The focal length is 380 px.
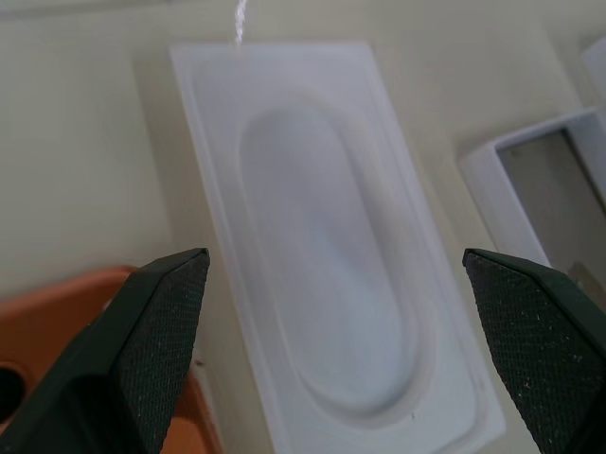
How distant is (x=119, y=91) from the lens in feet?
0.385

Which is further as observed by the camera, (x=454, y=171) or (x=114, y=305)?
(x=454, y=171)

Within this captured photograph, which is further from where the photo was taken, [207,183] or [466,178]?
[466,178]

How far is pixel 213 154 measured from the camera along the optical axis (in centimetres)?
12.0

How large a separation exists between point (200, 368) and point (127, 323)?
4.7 centimetres

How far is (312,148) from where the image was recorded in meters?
0.137

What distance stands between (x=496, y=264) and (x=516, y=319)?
15 millimetres

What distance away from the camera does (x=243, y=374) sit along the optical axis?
0.353 feet

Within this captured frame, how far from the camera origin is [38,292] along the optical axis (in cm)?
9.6

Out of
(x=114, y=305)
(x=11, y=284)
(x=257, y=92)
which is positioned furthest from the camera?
(x=257, y=92)

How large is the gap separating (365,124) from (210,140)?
0.197 ft

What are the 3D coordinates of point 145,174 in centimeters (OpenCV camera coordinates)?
(-4.8, -1.7, 11.3)

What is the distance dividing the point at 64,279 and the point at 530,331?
0.111 metres

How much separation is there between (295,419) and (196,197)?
0.239ft

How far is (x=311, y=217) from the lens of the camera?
0.133 meters

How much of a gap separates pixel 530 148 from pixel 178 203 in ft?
0.562

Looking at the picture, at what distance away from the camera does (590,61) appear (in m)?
0.221

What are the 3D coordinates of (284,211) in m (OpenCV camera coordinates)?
(-0.006, -0.006, 0.127)

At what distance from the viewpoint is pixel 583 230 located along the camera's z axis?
18.0cm

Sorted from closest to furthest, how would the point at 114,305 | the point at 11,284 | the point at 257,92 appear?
the point at 114,305 → the point at 11,284 → the point at 257,92

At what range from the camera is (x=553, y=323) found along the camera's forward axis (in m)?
0.067

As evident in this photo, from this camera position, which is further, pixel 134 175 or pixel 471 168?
pixel 471 168

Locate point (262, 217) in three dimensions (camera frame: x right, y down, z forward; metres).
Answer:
(-0.013, -0.004, 0.123)
